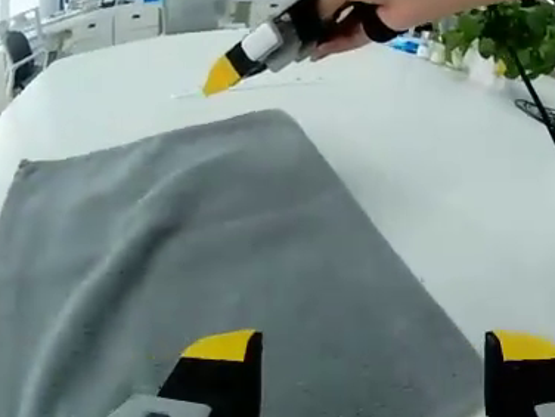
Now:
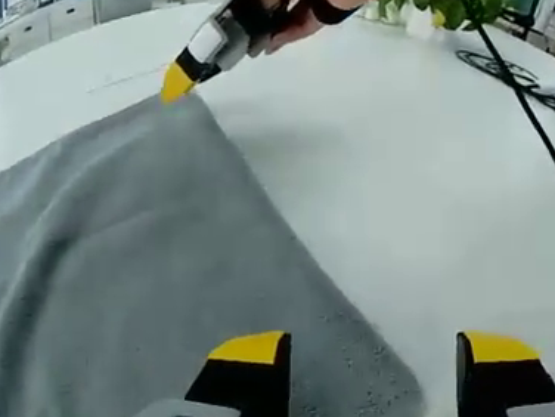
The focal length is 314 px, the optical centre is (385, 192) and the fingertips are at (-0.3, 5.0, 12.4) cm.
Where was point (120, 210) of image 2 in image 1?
[224, 210]
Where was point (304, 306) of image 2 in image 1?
[398, 305]
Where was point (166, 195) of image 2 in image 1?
[268, 201]
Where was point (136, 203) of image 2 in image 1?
[239, 205]
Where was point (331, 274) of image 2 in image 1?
[420, 280]
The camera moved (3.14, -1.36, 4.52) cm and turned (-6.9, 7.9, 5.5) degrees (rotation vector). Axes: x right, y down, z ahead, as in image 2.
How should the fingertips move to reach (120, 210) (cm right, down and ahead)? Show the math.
In image 1: (224, 210)
Lens distortion: too large to triangulate
Estimated depth ≈ 16.6 cm
Right of the camera ≈ -19.2 cm
Down from the camera ≈ 1.3 cm
Offset = (right, down, depth) - fingertips = (-19.2, 1.3, 16.6) - (-0.3, 5.0, 12.4) = (-18.9, -3.7, 4.2) cm
Would closing now pinch that exact spot? no
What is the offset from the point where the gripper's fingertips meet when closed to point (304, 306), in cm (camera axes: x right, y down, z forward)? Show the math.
In image 1: (398, 305)
Lens distortion: too large to triangulate
Estimated depth ≈ 16.0 cm
Right of the camera ≈ -4.4 cm
Down from the camera ≈ 6.2 cm
Offset = (right, down, depth) - fingertips = (-4.4, 6.2, 16.0) - (-0.3, 5.0, 12.4) = (-4.1, 1.2, 3.6) cm
Would closing now pinch that exact spot? no
